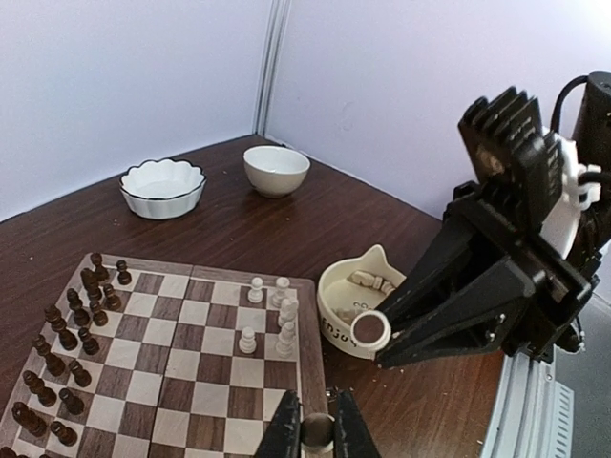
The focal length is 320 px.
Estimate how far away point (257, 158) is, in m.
0.568
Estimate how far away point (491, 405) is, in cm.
29.5
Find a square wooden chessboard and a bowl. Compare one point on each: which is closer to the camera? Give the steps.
Square wooden chessboard: at (175, 390), depth ≈ 23.3 cm
Bowl: at (270, 178), depth ≈ 50.9 cm
Comparison: 23.3 < 50.9
Closer to the camera: square wooden chessboard
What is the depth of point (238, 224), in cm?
48.1
